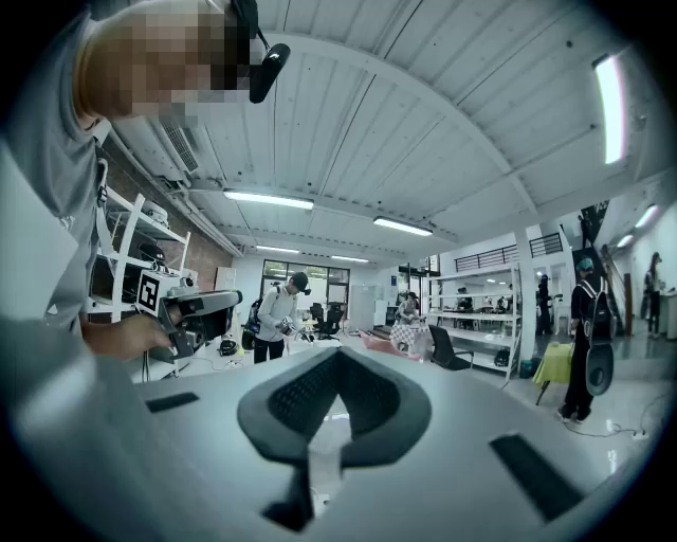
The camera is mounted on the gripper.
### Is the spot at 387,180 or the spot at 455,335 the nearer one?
The spot at 387,180 is nearer the lens.

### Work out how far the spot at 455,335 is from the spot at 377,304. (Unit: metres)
approx 2.80 metres

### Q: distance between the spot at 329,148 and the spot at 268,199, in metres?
Around 0.87 metres.

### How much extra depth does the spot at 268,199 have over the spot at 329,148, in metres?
Estimated 0.32 metres.

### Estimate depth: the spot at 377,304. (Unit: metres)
That's 5.03 metres.

